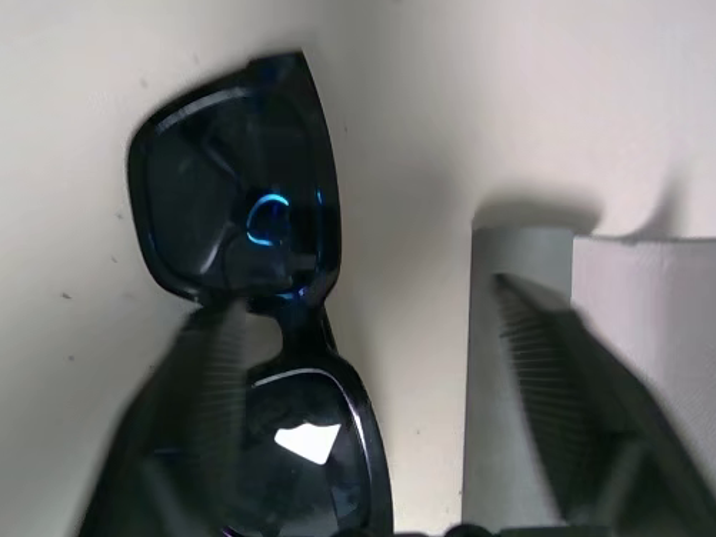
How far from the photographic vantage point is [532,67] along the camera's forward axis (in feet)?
0.687

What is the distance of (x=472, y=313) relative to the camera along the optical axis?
7.90 inches

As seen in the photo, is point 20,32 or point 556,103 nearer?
point 20,32

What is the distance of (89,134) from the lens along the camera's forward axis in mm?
152

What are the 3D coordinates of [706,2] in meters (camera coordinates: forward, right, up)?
(0.243, 0.147, 0.112)

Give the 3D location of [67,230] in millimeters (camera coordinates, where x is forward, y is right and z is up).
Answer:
(150, -80, 10)

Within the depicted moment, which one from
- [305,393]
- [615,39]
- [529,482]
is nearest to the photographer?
[305,393]

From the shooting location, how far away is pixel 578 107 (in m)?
0.218

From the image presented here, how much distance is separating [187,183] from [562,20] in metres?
0.154

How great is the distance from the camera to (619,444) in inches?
3.22

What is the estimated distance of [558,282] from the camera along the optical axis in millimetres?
182

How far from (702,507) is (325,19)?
6.35 inches

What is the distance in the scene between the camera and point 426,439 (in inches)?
7.73

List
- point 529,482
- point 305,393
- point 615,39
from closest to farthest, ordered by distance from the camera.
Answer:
point 305,393 → point 529,482 → point 615,39

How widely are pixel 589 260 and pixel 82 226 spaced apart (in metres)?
0.179

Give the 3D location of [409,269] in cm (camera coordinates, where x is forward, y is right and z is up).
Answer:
(19.2, 1.7, 0.0)

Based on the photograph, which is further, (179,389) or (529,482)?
(529,482)

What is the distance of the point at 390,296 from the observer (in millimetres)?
189

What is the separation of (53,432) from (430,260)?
127 millimetres

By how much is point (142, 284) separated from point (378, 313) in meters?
0.075

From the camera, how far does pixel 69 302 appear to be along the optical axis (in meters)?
0.151

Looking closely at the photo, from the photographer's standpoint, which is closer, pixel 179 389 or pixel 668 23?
pixel 179 389

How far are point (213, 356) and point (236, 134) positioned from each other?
73 mm
